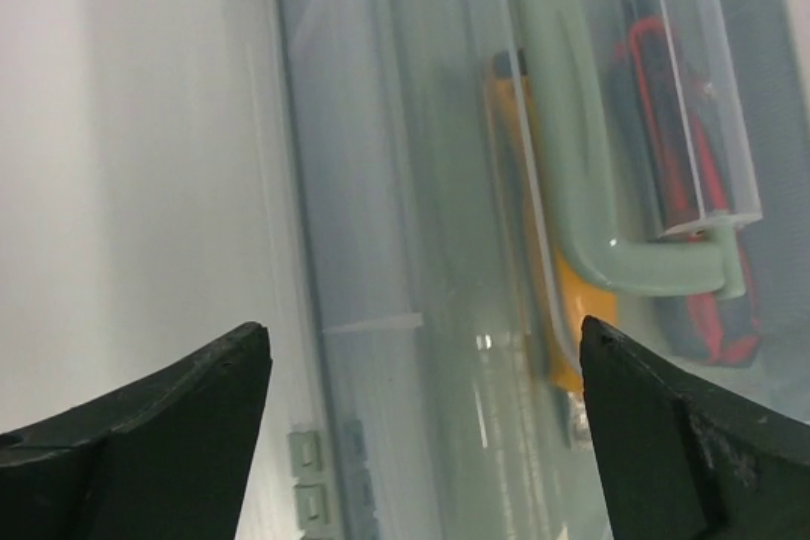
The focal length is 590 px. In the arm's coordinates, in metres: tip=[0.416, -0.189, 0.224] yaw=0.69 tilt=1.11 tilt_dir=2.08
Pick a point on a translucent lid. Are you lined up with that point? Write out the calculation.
Translucent lid: pixel (576, 107)
Where the gripper would land if lowered straight down: (306, 362)
Error right in the picture ≈ 0.071 m
Error up in the picture ≈ 0.087 m
Picture right, in the arm's axes = (cos(yaw), sin(yaw)) = (cos(0.69), sin(0.69)) = (0.771, 0.637)
Picture up, in the arm's axes = (-sin(yaw), cos(yaw)) = (-0.637, 0.771)
Move = error right × picture right + error up × picture up = 0.071 × (0.771, 0.637) + 0.087 × (-0.637, 0.771) = (-0.001, 0.112) m
New position = tip + move = (0.416, -0.189) + (-0.001, 0.112) = (0.415, -0.077) m
Distance to move = √((-0.001)² + 0.112²) = 0.112 m
Lined up (within 0.02 m)? 0.112 ≥ 0.02, so no
